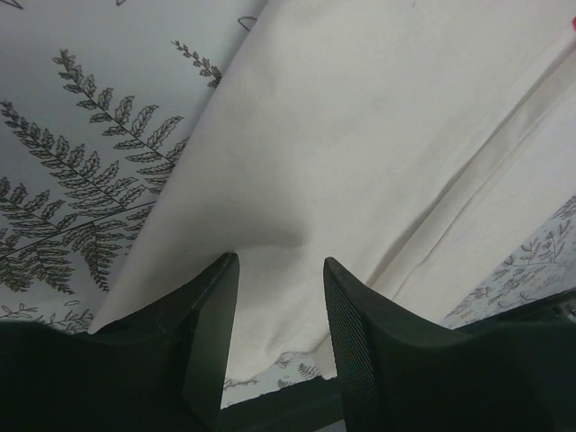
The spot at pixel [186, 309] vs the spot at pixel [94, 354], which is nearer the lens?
The spot at pixel [94, 354].

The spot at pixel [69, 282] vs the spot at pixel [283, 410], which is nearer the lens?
The spot at pixel [69, 282].

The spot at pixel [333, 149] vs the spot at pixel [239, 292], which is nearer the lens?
The spot at pixel [333, 149].

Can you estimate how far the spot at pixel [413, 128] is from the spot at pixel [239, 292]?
0.105m.

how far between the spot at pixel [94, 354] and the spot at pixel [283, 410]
0.289m.

